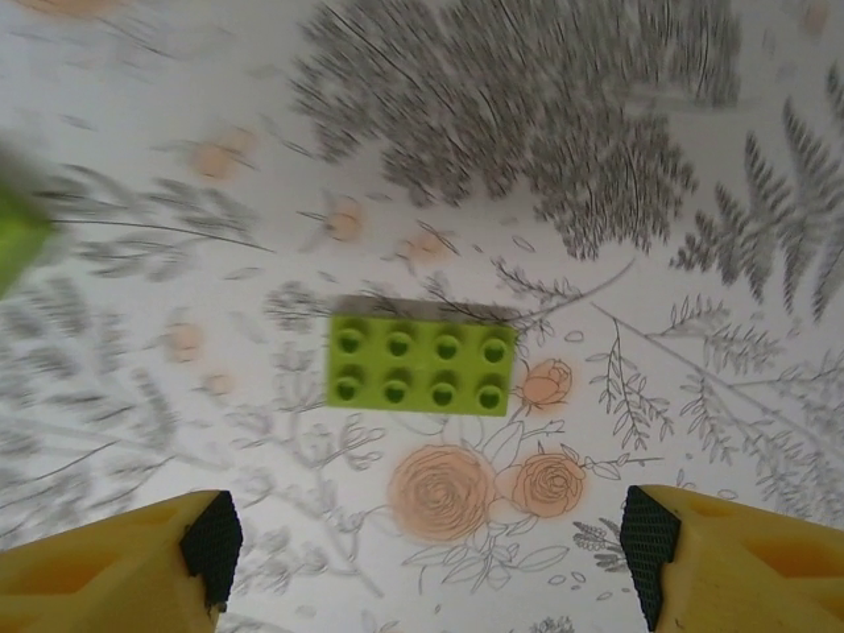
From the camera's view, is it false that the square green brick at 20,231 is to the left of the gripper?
no
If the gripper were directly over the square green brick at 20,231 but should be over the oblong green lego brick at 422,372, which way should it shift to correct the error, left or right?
right
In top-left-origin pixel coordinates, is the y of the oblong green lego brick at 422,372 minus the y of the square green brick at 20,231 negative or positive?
positive
